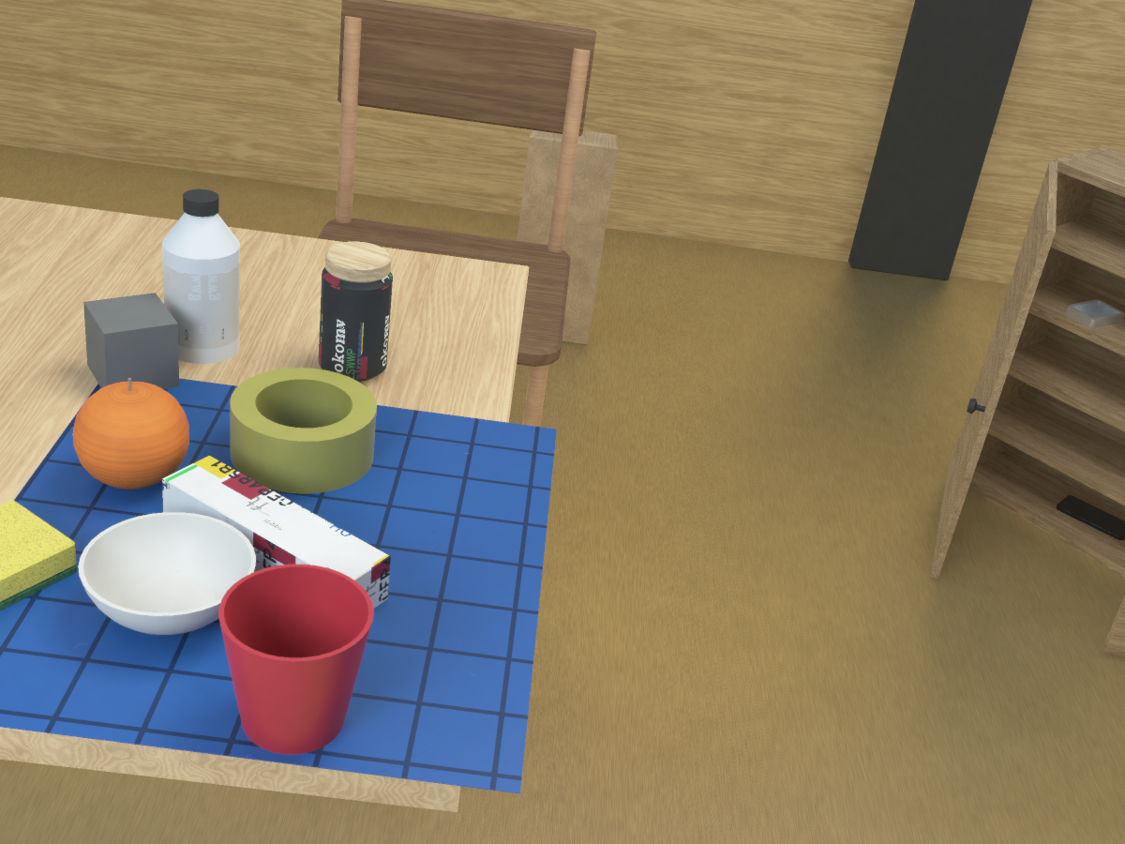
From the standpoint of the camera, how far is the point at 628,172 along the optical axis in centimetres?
364.1

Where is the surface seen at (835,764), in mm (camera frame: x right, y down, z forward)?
(412, 517, 2020)

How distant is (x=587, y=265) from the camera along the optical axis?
9.828 ft

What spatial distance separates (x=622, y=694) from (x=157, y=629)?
1324 mm

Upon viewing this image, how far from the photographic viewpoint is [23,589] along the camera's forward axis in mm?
890

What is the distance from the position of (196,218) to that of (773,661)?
1.378 meters

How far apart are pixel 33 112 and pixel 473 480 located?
3.025m

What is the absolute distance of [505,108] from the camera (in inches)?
89.31

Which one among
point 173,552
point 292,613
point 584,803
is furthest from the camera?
point 584,803

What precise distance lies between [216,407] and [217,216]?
167 mm

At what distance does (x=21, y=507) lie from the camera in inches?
36.82

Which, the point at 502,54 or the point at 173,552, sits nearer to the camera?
the point at 173,552

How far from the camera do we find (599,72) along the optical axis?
11.508 ft

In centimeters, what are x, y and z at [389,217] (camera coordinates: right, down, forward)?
(-46.5, -55.0, 359.7)

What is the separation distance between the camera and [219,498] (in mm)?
954

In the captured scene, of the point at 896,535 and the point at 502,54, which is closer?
the point at 502,54

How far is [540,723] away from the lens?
2.015 m

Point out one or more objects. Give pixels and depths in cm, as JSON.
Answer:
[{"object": "cup", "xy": [294, 626], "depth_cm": 83.9}]
